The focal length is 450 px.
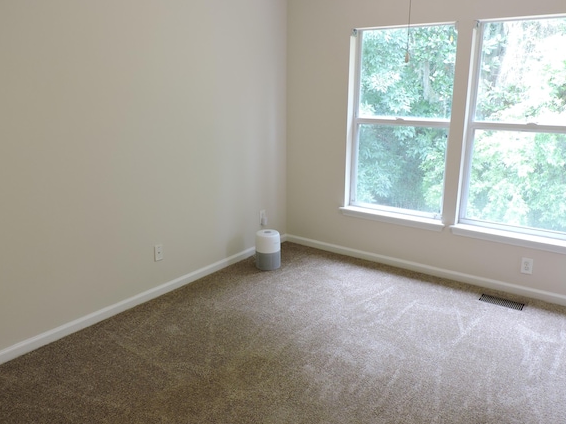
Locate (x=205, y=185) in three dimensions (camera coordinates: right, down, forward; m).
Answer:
(-0.60, -0.21, 3.51)

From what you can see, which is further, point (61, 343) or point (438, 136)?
point (438, 136)

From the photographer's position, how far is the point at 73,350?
2.58 metres

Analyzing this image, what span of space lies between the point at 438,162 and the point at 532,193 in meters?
0.71

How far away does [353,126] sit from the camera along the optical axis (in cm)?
393

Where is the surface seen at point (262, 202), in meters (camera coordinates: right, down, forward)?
(-0.19, -0.09, 4.13)

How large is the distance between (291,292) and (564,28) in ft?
8.38

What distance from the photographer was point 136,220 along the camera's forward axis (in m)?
3.05

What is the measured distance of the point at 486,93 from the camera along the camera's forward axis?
10.7 ft

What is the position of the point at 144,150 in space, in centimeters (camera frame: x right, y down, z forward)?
(-92, -41, 302)

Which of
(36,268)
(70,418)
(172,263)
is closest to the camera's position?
(70,418)

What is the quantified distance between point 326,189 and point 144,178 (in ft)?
5.66

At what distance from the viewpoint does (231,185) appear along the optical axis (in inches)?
148

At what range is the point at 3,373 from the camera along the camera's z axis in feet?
7.75

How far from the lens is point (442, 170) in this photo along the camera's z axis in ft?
11.6

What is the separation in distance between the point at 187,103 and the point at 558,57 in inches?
99.9

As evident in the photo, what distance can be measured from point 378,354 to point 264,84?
2.46 metres

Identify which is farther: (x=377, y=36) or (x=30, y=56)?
(x=377, y=36)

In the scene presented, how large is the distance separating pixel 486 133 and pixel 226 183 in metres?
2.03

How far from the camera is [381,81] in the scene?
3.72 metres

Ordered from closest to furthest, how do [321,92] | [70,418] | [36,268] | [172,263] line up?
[70,418] < [36,268] < [172,263] < [321,92]

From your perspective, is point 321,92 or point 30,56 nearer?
point 30,56

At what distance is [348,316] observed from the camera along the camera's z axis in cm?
298
